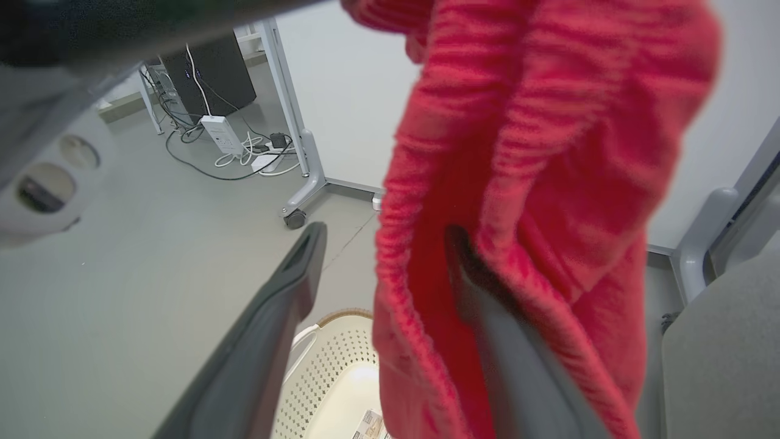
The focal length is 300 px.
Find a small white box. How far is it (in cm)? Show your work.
Position in the image: (217, 127)
Opposite edges: (210, 116), (236, 155)
Size in pixels = √((236 − 210)² + (155 − 116)²) = 47 px
True size ≈ 18.7 cm
Distance from the camera = focal length × true size / size in pixels = 300 × 18.7 / 47 = 119.4 cm
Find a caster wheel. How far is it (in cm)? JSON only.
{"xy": [296, 218], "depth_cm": 88.7}
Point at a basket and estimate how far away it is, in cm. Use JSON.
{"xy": [329, 395], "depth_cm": 51.1}
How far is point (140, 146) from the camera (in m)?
1.597
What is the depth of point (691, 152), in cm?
48.3
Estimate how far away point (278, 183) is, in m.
1.118
